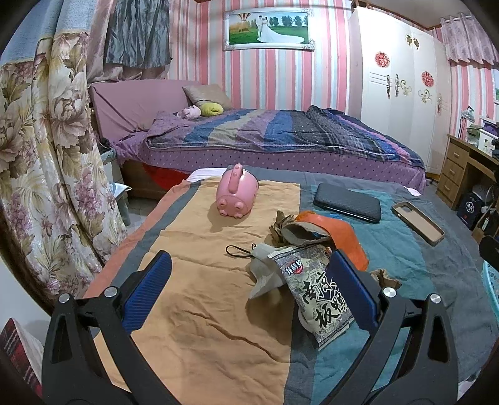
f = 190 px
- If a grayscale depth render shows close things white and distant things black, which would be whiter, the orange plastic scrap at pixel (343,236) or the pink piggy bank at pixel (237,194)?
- the orange plastic scrap
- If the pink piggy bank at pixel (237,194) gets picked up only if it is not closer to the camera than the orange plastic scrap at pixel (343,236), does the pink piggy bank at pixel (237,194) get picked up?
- yes
